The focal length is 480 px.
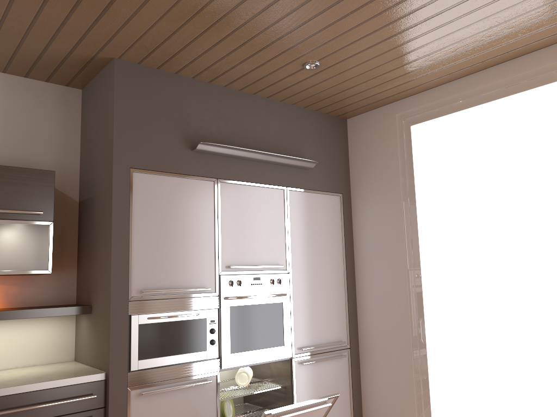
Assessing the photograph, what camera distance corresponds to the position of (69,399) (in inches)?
96.8

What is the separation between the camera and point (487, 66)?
312 centimetres

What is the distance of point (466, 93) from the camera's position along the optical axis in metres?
3.27

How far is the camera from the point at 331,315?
12.1ft

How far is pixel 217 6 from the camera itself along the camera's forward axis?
2334 millimetres

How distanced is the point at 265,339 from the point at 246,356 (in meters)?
0.19

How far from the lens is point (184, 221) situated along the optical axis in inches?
118

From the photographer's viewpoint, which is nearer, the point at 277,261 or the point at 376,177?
the point at 277,261

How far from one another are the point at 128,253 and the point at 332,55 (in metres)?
1.67

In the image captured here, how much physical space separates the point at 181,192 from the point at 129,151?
41 centimetres

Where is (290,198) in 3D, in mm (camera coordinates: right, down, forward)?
(91, -75, 3588)

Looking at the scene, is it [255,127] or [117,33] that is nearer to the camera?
[117,33]

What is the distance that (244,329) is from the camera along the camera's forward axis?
3168 millimetres

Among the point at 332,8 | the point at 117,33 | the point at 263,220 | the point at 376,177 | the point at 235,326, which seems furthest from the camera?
the point at 376,177

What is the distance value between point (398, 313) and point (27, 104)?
115 inches

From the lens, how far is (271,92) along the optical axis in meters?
3.44

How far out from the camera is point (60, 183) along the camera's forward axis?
10.3ft

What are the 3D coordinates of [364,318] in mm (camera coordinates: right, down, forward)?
(681, 875, 3813)

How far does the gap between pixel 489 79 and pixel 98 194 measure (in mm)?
2581

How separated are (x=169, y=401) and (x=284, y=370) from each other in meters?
0.93

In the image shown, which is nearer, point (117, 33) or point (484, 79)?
point (117, 33)

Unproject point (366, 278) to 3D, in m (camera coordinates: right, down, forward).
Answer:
(0.70, 0.55, 3.82)

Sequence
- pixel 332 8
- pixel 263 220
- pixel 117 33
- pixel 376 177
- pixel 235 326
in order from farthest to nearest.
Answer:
pixel 376 177 > pixel 263 220 > pixel 235 326 > pixel 117 33 > pixel 332 8
